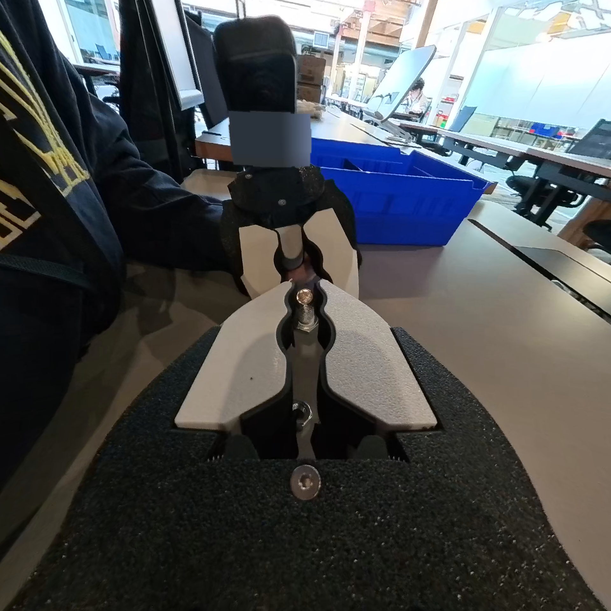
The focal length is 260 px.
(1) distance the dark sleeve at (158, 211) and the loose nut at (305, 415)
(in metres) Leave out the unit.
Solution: 0.250
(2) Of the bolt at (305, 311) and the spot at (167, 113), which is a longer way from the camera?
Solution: spot at (167, 113)
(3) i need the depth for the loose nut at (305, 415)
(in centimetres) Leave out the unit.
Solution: 17.5
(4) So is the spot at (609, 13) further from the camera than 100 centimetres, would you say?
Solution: Yes.
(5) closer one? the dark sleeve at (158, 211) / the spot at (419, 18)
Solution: dark sleeve at (158, 211)
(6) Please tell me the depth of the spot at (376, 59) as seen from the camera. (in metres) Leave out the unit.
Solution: 4.981
